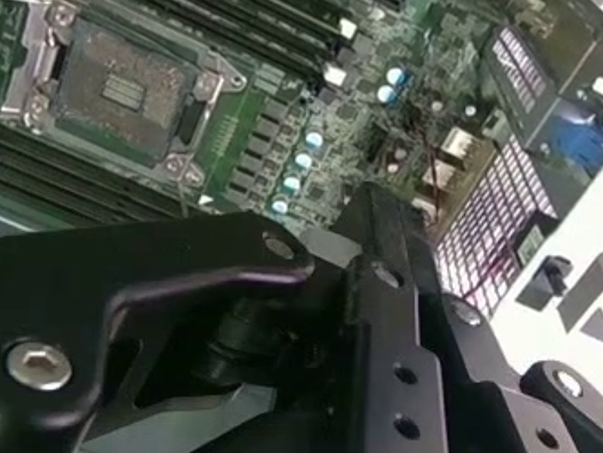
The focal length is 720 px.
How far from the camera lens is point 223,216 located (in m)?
0.113

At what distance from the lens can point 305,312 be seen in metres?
0.111

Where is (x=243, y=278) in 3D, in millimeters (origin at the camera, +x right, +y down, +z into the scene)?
(-8, 7, 101)

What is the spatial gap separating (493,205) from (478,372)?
0.201m

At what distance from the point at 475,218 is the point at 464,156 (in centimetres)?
4.2

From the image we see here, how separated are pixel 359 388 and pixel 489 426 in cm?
2.2

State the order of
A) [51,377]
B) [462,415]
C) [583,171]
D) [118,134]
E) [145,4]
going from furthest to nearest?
[118,134], [145,4], [583,171], [462,415], [51,377]

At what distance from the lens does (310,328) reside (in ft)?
0.369

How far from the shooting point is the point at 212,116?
14.05 inches

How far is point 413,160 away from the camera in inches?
14.14

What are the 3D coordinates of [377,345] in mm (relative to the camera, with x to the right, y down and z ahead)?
(10, 16, 95)

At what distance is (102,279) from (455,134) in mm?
272

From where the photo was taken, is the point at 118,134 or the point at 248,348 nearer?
the point at 248,348

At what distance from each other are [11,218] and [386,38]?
218 millimetres

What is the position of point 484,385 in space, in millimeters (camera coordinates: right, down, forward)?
(26, 23, 100)

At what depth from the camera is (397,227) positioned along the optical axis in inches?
5.83

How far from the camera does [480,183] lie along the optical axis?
0.322 m

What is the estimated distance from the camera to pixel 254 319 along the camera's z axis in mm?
107

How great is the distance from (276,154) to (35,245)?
0.280 meters

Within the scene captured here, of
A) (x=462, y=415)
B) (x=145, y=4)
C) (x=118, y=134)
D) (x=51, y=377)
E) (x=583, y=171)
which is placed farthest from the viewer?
(x=118, y=134)

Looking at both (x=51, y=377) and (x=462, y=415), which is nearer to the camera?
(x=51, y=377)

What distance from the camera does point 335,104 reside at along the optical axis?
35.0 cm
